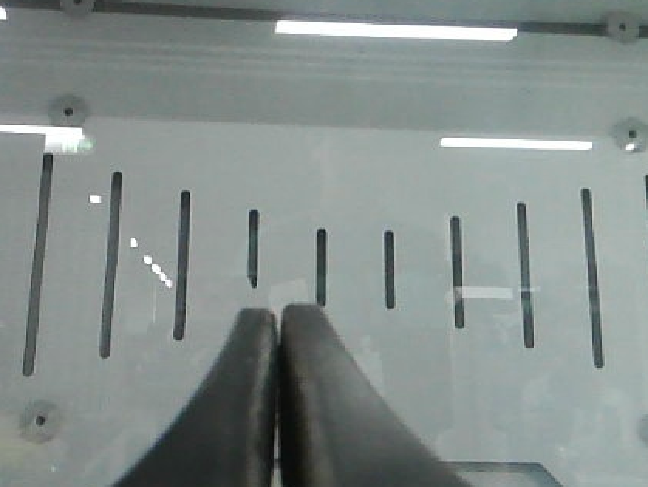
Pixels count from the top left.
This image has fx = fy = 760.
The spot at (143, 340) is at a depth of 1064mm.
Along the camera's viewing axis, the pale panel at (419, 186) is 1157mm out.
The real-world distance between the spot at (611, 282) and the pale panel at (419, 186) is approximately 312mm.
